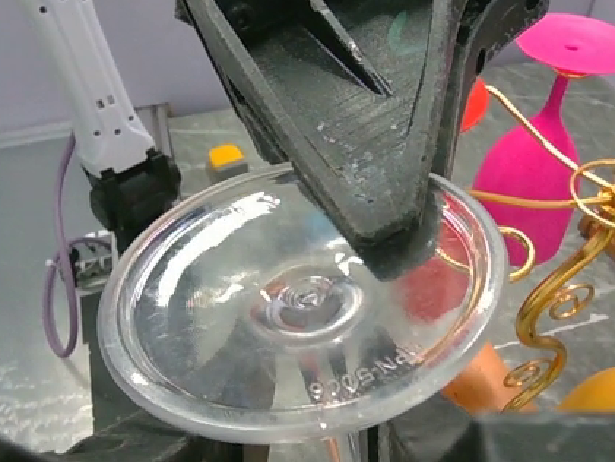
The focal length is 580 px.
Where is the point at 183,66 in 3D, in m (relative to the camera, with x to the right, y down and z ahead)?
(-0.180, -0.238, 0.859)

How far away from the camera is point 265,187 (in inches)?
4.70

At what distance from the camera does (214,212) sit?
0.376 ft

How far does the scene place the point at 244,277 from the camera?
105 millimetres

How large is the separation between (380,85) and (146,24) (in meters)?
0.764

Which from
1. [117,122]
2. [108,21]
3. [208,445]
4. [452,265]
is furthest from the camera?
[108,21]

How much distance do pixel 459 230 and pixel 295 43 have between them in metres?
0.064

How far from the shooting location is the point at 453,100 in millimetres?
140

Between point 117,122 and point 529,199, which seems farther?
point 117,122

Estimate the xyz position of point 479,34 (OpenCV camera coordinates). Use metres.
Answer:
(0.047, -0.054, 0.157)

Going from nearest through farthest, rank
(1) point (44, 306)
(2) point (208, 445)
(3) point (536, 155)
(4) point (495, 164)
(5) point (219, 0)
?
(2) point (208, 445) < (5) point (219, 0) < (3) point (536, 155) < (4) point (495, 164) < (1) point (44, 306)

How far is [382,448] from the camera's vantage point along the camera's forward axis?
0.271ft

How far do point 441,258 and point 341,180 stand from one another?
0.079 ft

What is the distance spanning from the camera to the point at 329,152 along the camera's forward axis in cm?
11.4

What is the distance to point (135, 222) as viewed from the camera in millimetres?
597

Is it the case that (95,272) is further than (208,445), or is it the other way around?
(95,272)

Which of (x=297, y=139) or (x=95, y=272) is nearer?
(x=297, y=139)

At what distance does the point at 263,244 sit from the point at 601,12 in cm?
104.7

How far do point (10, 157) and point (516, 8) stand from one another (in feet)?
2.675

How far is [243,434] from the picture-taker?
3.00 inches

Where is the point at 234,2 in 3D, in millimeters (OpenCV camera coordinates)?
(-17, -54, 139)

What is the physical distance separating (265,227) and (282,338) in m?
0.028

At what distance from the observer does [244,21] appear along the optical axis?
0.466 ft
